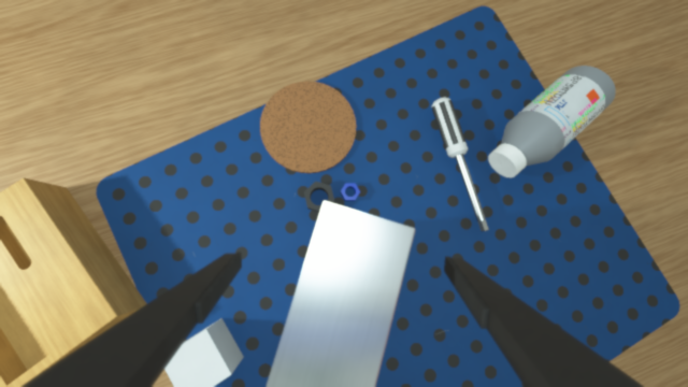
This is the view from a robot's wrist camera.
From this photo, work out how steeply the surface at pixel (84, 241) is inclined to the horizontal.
90°.
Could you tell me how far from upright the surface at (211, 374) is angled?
90°.
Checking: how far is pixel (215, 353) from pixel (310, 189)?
6.0in.
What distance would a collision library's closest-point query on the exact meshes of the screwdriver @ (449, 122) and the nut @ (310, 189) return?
4.7in.
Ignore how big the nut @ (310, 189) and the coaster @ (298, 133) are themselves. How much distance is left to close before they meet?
0.4in.
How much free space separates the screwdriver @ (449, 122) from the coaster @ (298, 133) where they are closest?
3.0in.
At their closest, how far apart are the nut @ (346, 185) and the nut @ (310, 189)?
0.3in.
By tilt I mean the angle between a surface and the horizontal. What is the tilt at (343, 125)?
0°.
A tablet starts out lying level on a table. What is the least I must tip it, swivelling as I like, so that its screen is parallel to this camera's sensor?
10°.
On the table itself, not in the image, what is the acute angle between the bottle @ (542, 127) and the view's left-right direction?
40°.
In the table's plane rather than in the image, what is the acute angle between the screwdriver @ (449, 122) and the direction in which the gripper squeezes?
73°.
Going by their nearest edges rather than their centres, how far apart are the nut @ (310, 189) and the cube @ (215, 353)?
4.9in.
